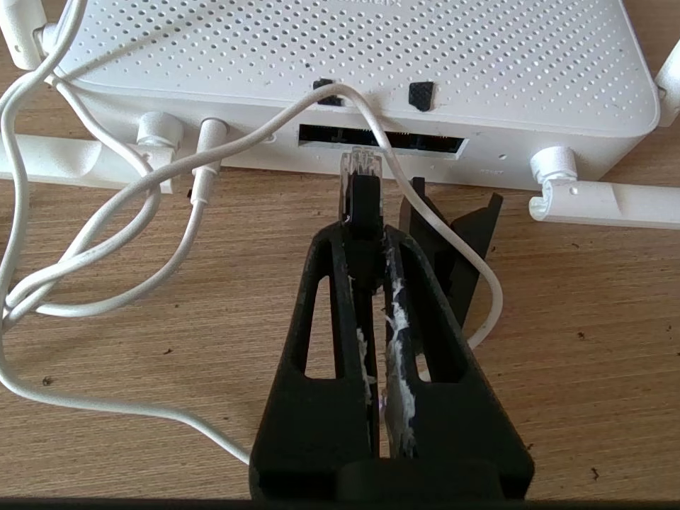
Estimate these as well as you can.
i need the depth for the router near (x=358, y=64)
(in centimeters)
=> 16.9cm
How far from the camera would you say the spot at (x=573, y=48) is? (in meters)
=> 0.185m
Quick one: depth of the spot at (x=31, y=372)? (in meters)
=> 0.149m
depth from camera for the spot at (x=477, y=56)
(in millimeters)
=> 178mm
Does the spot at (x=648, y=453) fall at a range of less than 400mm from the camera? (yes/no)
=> yes
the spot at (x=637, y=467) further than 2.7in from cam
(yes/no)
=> yes
